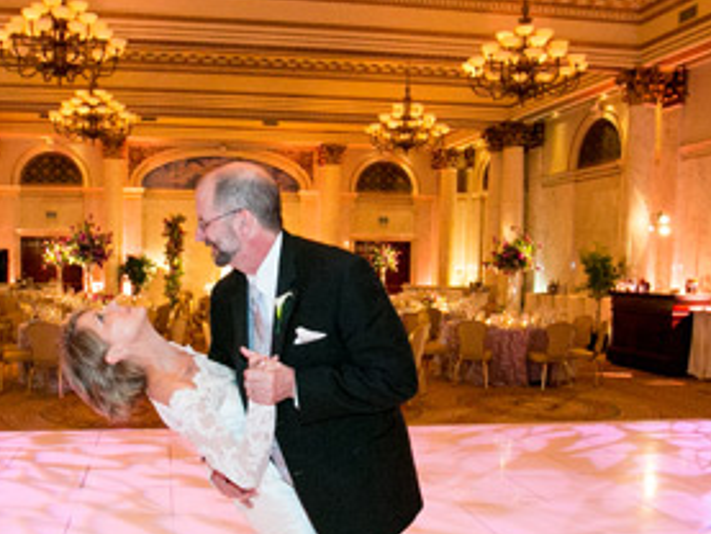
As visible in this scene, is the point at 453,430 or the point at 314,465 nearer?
the point at 314,465

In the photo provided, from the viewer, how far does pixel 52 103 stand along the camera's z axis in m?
15.9

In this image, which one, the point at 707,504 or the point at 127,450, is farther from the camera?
the point at 127,450

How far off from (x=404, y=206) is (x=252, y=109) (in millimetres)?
7622

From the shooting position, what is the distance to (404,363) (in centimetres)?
163

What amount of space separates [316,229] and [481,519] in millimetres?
17752

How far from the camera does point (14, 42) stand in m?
8.86

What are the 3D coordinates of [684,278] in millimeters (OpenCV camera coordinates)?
(5506, 275, 13649)

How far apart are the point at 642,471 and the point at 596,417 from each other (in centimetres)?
237

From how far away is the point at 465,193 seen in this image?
2331 centimetres

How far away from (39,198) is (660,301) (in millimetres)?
15534

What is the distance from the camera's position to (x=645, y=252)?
13592mm

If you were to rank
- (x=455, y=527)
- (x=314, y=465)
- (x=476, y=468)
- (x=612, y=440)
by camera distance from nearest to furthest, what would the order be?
(x=314, y=465) → (x=455, y=527) → (x=476, y=468) → (x=612, y=440)

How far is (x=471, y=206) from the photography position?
23.0 meters

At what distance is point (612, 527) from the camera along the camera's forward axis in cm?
427

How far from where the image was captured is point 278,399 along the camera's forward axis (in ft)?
4.92

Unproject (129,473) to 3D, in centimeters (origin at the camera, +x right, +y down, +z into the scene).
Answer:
(-160, 146, 500)

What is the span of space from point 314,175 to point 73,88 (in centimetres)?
866

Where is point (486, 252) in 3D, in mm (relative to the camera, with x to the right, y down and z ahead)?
(3544, -301, 21805)

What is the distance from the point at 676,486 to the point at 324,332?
14.4 feet

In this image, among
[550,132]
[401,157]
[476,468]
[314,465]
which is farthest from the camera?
[401,157]

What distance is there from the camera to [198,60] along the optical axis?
15.7m

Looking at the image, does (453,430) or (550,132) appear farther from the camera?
(550,132)
